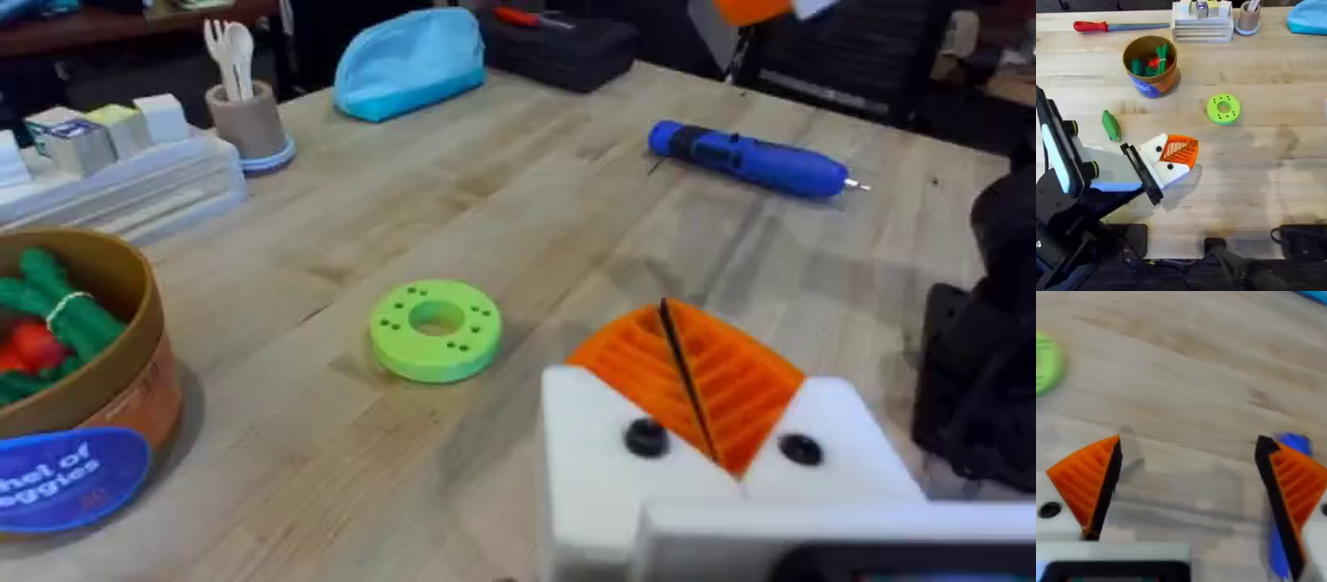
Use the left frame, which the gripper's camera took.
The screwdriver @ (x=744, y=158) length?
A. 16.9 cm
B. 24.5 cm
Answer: B. 24.5 cm
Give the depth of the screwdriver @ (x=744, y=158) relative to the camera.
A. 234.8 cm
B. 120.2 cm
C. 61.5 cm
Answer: C. 61.5 cm
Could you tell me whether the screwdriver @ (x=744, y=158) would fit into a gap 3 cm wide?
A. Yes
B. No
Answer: B. No
